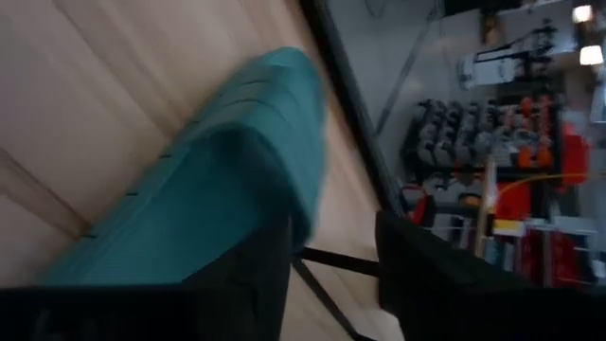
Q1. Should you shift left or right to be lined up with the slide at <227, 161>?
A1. The lateral correction needed for the slide at <227, 161> is to the left.

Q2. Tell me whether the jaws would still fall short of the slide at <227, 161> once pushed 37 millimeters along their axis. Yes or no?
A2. Yes

